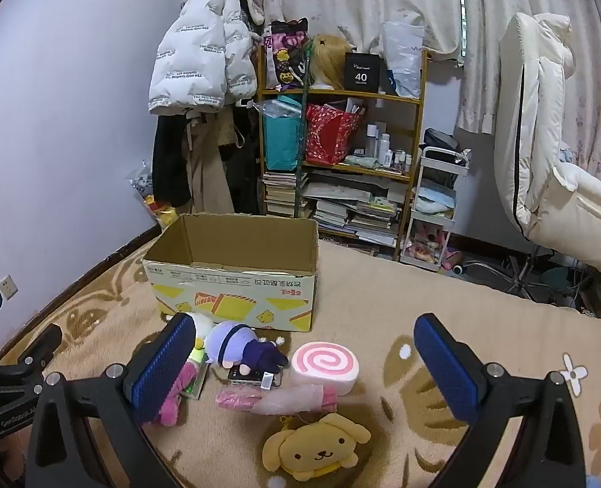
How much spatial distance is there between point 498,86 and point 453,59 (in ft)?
0.83

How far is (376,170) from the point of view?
1025 millimetres

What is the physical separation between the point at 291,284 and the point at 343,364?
0.12m

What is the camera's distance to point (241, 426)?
25.1cm

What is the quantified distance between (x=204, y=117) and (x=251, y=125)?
0.29m

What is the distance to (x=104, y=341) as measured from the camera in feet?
1.05

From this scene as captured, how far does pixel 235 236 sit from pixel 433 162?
80.9 centimetres

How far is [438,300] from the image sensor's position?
43.2 cm

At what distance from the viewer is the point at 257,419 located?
0.26 meters

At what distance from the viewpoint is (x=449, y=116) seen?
3.265 feet

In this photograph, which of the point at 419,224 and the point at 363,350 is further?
the point at 419,224

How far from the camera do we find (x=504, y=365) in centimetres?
28.7

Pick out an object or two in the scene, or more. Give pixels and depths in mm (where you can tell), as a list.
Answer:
- white chair [558, 163]
- open cardboard box [235, 281]: 319 mm
- yellow dog plush [317, 449]: 202 mm
- pink plush bear [176, 398]: 260 mm
- cluttered shelf [344, 130]: 989 mm
- purple doll [243, 346]: 292 mm

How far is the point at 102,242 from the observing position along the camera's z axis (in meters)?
1.05

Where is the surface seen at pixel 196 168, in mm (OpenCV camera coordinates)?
(-503, -359, 1138)

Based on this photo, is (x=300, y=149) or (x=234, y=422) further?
(x=300, y=149)

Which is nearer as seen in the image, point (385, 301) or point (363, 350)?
point (363, 350)

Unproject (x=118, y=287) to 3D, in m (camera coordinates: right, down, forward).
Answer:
(-0.382, 0.092, 0.440)
